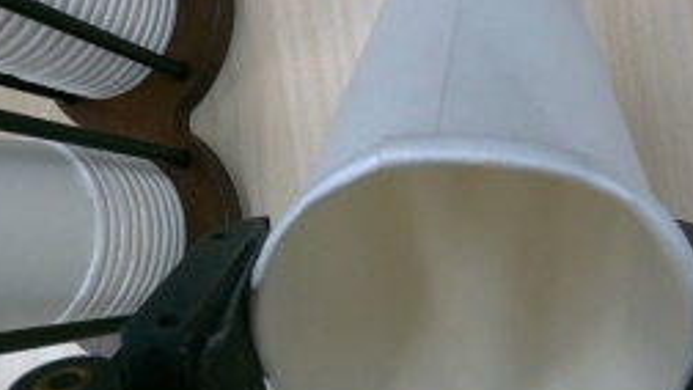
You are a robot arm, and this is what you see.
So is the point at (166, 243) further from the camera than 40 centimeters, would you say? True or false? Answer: false
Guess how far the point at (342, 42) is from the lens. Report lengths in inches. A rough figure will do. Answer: around 10 inches
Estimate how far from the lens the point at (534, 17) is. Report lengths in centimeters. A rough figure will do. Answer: around 9 centimeters
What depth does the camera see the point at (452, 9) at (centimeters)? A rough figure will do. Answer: around 9 centimeters
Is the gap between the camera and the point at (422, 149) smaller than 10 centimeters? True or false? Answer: true
